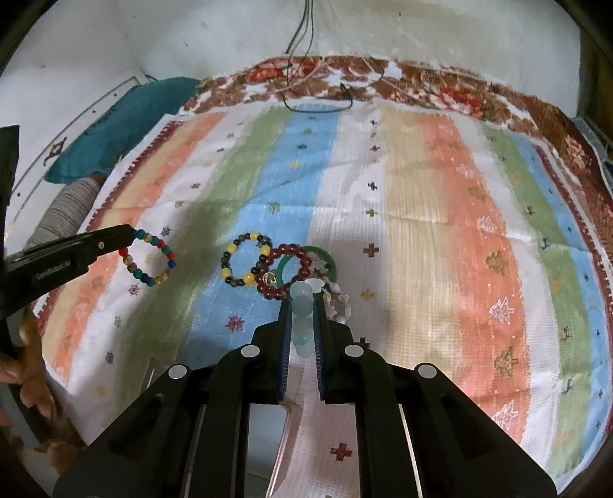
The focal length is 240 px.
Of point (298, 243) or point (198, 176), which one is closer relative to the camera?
point (298, 243)

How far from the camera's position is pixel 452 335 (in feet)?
0.699

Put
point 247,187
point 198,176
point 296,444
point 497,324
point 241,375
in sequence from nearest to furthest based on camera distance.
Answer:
point 241,375, point 296,444, point 497,324, point 247,187, point 198,176

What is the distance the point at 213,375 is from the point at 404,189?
1.161 feet

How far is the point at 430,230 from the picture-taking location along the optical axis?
28.9 centimetres

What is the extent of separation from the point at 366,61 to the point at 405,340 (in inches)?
33.40

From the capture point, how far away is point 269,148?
0.447 metres

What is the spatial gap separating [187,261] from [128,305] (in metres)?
0.123

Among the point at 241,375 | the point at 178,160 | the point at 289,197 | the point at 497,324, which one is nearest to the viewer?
the point at 241,375

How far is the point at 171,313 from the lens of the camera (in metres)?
0.265

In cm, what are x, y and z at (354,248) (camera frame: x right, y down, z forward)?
(6.1, -0.3, 29.0)

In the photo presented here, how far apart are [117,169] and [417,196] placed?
2.583 feet

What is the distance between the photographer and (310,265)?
11.07 inches

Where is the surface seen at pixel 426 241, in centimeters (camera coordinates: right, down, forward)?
(15.8, -1.2, 28.1)

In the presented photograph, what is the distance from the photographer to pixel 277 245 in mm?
311

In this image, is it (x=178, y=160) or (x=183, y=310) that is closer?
(x=183, y=310)

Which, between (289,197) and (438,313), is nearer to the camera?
(438,313)

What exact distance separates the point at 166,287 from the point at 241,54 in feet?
3.100

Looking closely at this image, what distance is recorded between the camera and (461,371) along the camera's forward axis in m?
0.187

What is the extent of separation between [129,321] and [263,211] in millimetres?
265

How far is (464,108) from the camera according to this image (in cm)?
48.8

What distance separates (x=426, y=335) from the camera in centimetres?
21.9

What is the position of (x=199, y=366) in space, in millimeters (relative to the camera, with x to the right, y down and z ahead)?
(-121, 133, 227)
